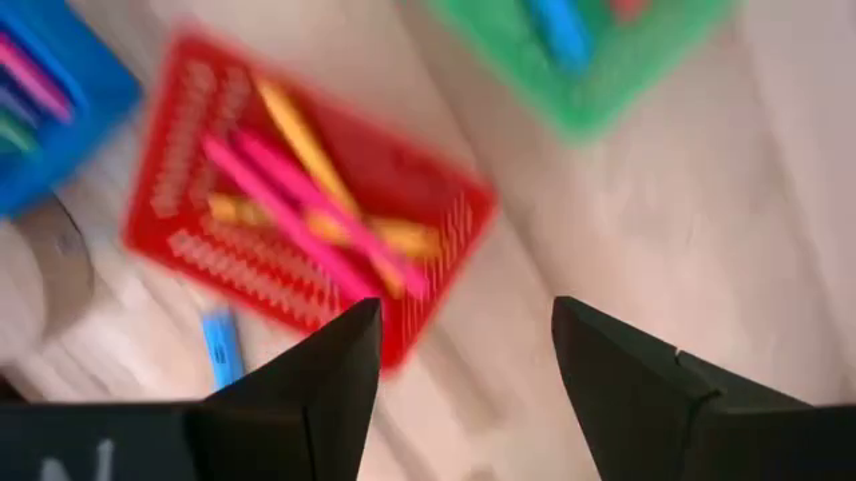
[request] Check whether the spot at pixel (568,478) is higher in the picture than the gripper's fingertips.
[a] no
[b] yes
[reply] [a]
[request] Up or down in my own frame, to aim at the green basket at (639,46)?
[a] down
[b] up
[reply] [b]
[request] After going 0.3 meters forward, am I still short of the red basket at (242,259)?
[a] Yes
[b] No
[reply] [b]
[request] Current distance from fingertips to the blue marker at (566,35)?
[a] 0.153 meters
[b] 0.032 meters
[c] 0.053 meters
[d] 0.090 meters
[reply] [a]
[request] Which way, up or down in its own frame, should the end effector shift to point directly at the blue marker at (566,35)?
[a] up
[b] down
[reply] [a]
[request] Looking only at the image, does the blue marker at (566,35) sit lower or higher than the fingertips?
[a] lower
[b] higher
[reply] [b]
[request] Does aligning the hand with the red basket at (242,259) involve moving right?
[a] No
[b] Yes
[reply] [a]
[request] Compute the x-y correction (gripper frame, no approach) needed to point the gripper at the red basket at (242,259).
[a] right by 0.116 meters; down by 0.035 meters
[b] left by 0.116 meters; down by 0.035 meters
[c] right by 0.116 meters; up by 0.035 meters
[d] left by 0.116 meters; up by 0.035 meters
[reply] [b]
